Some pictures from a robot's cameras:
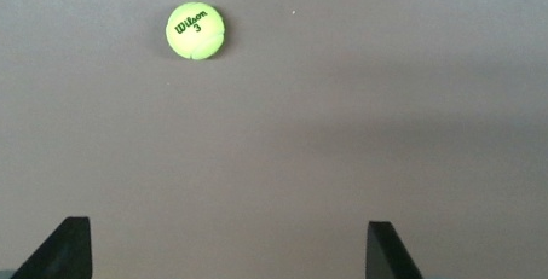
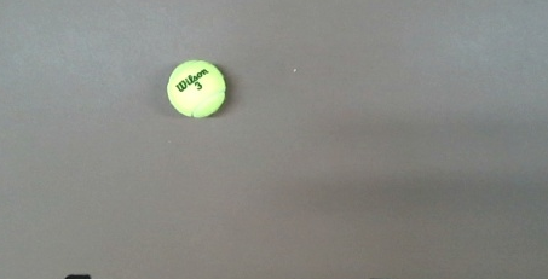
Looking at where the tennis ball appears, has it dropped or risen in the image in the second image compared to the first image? Dropped.
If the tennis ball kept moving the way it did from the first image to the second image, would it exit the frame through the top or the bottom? The bottom.
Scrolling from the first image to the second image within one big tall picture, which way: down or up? Up.
